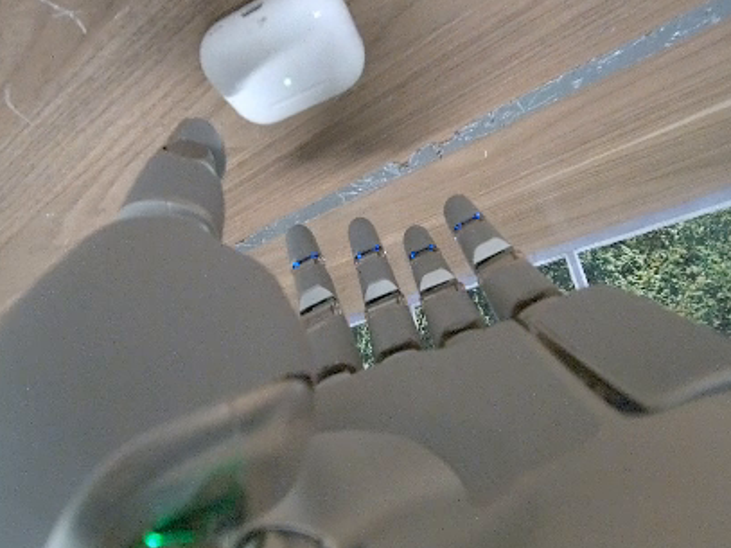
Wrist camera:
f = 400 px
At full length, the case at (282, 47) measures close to 5.6 cm.
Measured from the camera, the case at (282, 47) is 14.3 cm away.
